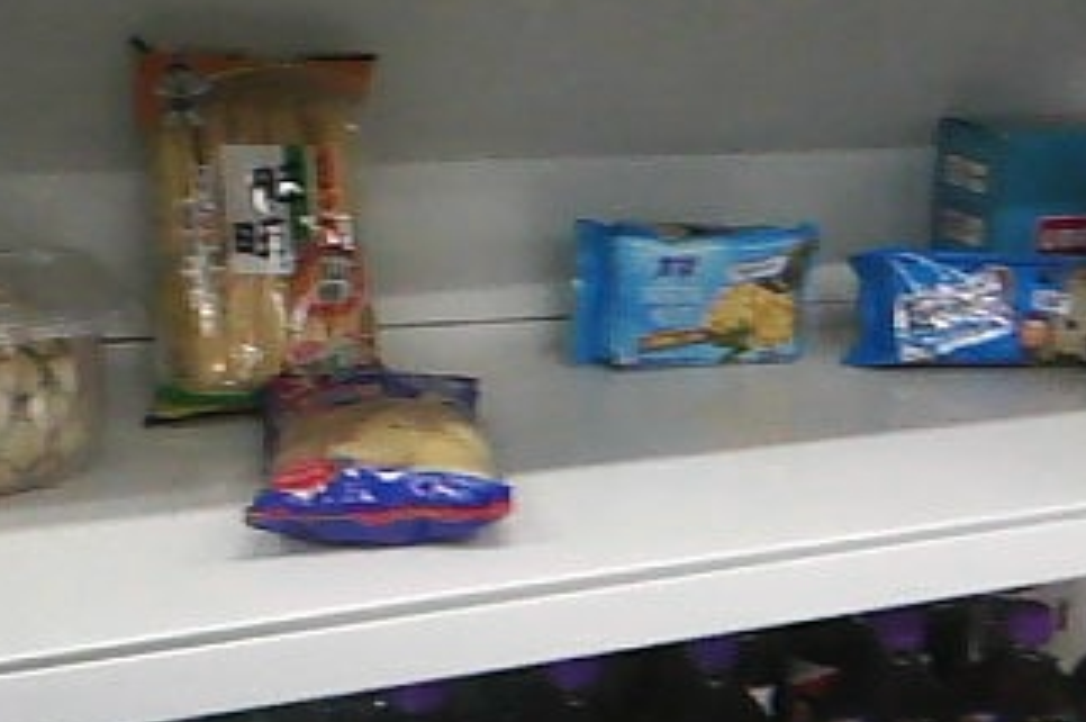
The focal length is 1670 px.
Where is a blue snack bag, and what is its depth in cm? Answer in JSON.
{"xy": [666, 291], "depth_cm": 100.3}
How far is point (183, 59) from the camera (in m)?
0.898
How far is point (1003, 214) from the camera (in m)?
1.081
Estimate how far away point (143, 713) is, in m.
0.644
